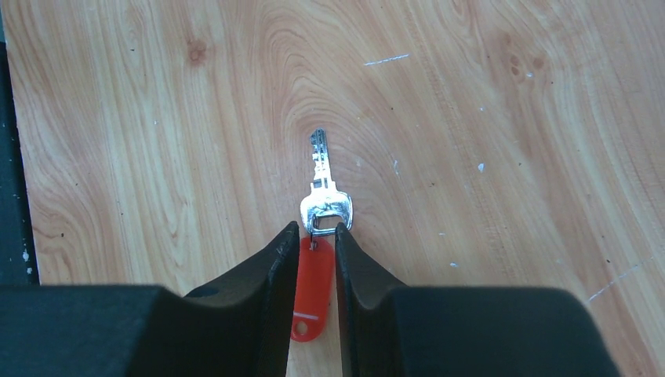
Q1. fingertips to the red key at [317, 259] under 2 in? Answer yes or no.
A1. Yes

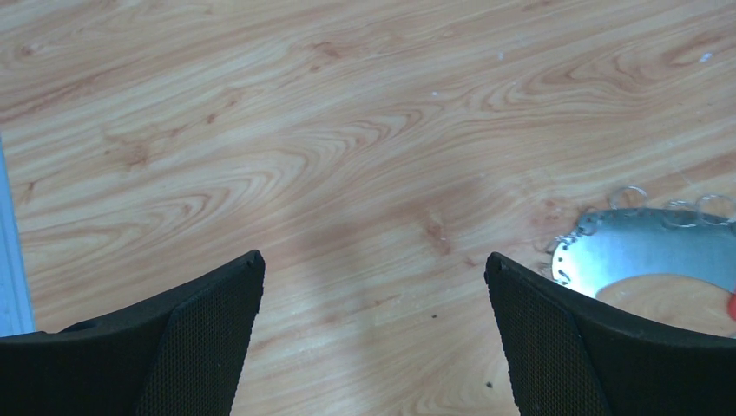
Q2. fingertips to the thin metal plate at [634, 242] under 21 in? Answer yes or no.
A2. Yes

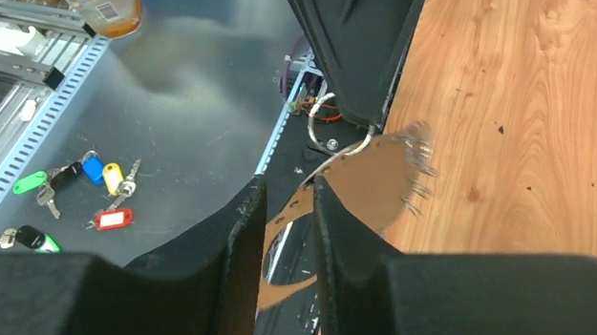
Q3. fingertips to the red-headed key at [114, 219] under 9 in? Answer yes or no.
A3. No

